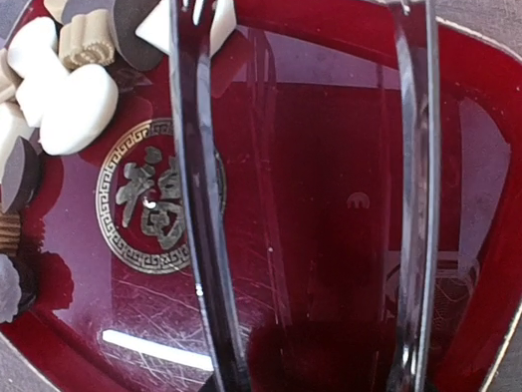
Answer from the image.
Side of the gripper the chocolate located at (134,2) is on (as seen in the image): left
To get to the spot where the chocolate located at (134,2) is, the red tray located at (308,117) should go, by the camera's axes, 6cm left, 4cm up and 1cm back.
